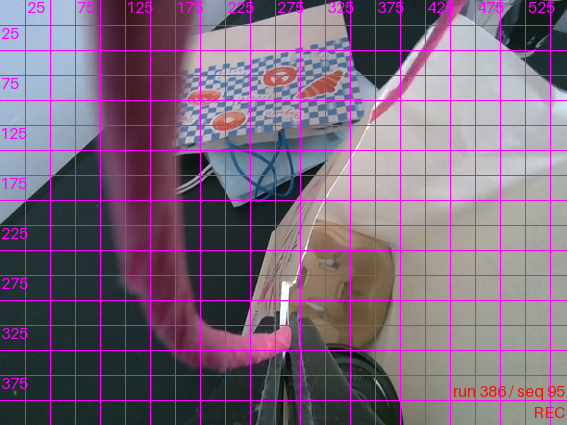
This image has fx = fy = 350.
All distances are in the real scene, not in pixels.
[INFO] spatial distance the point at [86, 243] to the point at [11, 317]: 4.6 inches
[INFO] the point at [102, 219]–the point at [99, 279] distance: 3.4 inches
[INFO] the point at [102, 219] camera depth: 18.3 inches
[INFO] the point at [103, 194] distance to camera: 19.2 inches
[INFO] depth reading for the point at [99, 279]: 16.7 inches
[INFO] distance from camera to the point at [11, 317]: 16.4 inches
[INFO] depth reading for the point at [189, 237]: 17.2 inches
